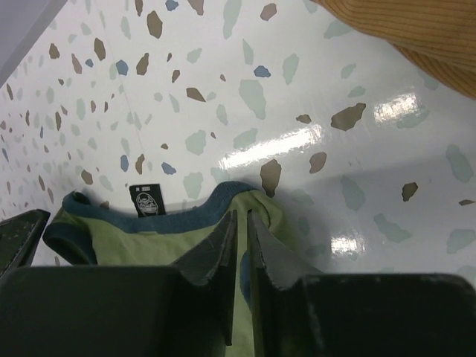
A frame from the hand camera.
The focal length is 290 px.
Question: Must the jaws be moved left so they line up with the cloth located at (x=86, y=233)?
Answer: Yes.

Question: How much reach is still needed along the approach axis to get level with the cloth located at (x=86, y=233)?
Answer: 2.8 inches.

